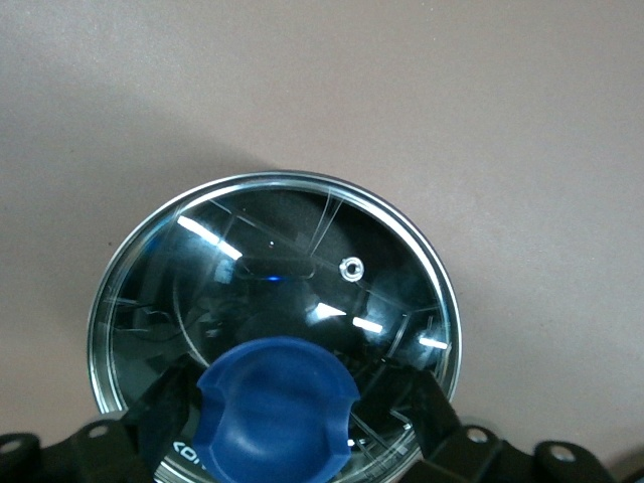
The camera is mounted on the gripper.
### The lid at (260, 256): offset from the fingertips, in the hand frame? Measure in cm.
left 2.6, up 5.2, forward 5.7

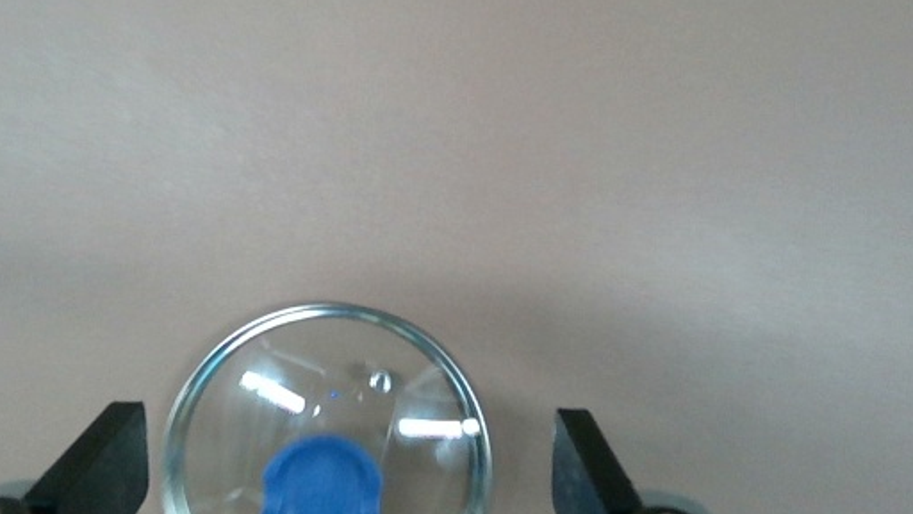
### The lid: offset from the fingertips, in the hand frame? Measure in cm.
left 2.0, down 8.3, forward 13.9

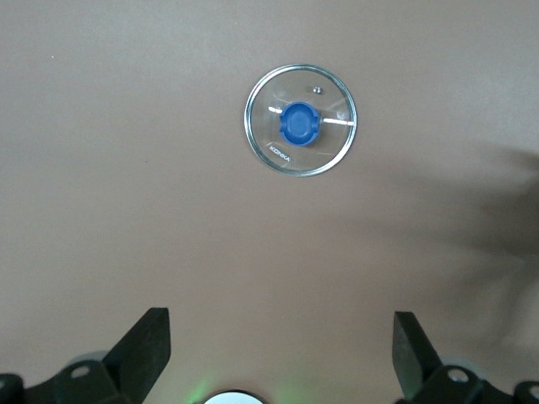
### The lid at (299, 116): offset from the fingertips, in the hand frame? Measure in cm.
right 0.1, up 13.2, forward 37.8

